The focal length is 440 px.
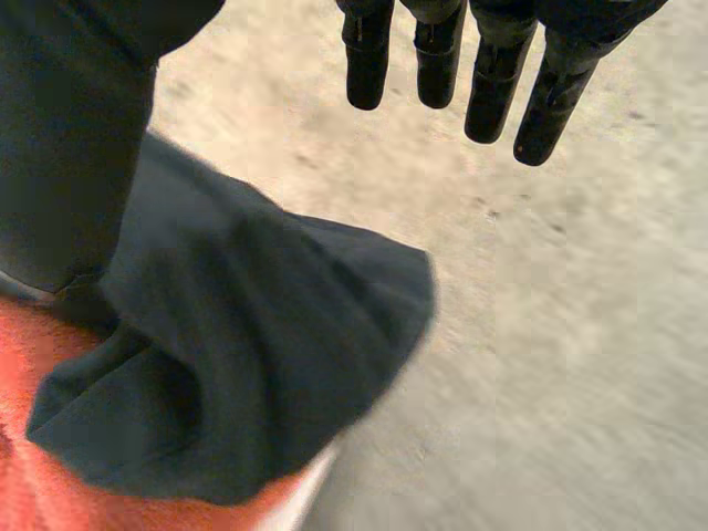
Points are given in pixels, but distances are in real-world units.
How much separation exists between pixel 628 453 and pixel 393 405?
29.3 centimetres

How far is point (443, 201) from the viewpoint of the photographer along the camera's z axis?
538mm

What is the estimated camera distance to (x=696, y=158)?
46.4 cm

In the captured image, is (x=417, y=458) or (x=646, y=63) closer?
(x=646, y=63)

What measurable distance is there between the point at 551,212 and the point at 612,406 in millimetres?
248

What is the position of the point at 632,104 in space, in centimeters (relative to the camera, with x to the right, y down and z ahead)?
(30.8, -17.2, 47.1)

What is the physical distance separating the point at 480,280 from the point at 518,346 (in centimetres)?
9.6

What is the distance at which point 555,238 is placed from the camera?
20.13 inches

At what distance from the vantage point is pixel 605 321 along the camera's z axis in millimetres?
512

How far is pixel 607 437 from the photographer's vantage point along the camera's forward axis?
1.744 feet

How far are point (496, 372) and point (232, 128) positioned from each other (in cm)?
47.4

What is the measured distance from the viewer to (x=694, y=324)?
1.604 feet

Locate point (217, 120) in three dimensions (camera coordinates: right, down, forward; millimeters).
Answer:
(-182, -195, 596)

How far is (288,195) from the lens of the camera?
1.926 ft

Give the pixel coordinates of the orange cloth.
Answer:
[66, 499]

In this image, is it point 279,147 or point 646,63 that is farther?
point 279,147

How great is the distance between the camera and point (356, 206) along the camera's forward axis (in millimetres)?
566
